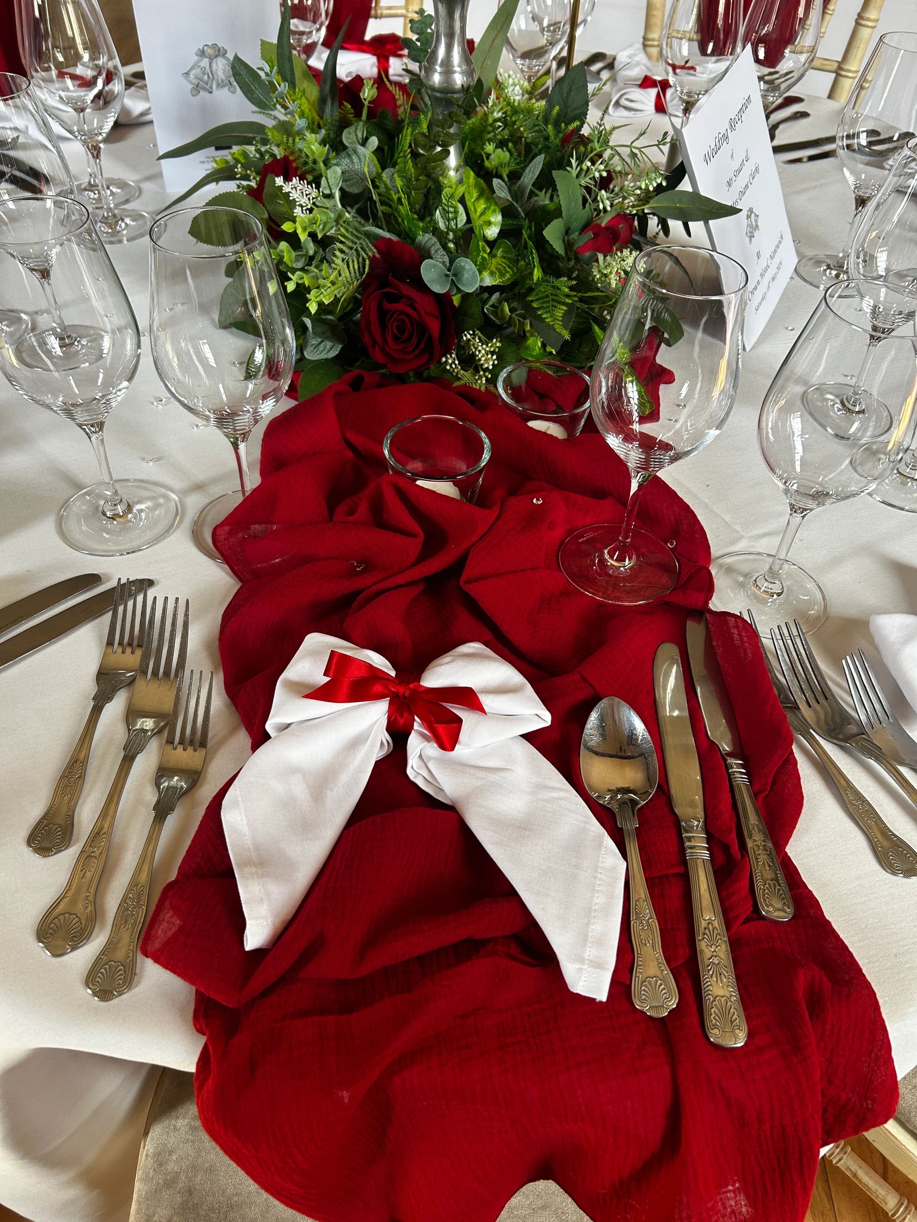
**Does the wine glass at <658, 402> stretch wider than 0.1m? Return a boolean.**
false

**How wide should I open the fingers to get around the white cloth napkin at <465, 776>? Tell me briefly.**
Just about 0.182m.

